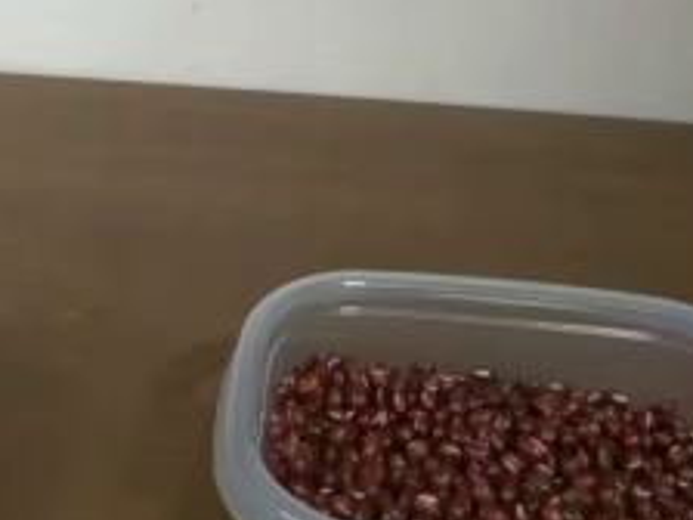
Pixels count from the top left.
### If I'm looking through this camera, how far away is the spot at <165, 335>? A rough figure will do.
407 mm

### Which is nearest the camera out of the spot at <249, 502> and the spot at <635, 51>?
the spot at <249, 502>

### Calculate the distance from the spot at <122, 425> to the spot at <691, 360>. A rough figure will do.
191 mm

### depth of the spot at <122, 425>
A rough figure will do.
360 mm

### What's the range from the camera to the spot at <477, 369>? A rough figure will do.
325 mm

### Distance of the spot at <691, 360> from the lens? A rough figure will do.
316 mm

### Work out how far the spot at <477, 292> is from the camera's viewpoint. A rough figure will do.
321 mm

